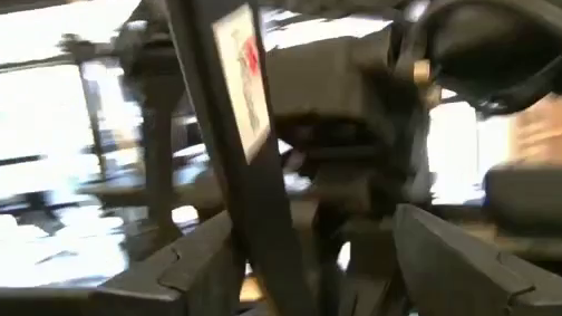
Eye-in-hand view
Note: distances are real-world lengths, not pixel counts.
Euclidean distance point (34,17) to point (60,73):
47.9 centimetres.
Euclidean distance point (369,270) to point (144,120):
34.1 centimetres.
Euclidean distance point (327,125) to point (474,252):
8.6 centimetres.
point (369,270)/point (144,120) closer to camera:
Point (369,270).
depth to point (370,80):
14.1 centimetres.
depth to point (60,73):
306.1 centimetres.
